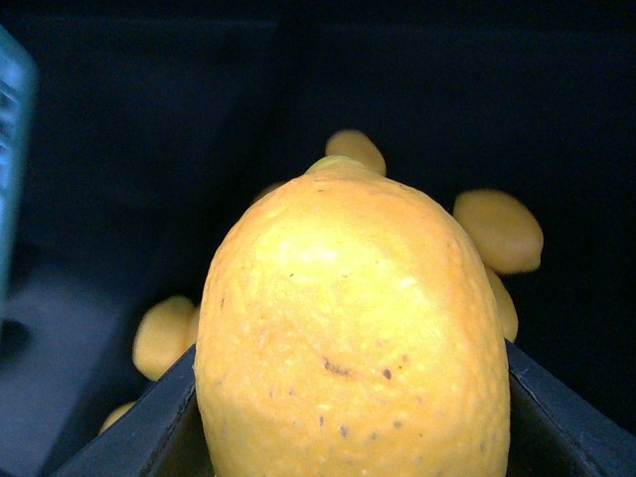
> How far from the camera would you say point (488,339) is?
Seen from the camera, point (488,339) lies at a depth of 6.6 centimetres.
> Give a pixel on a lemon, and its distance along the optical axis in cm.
(352,318), 6.1 centimetres
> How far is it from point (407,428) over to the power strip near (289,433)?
This photo doesn't show any power strip.
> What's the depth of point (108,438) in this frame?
Point (108,438) has a depth from the camera of 6.2 centimetres.
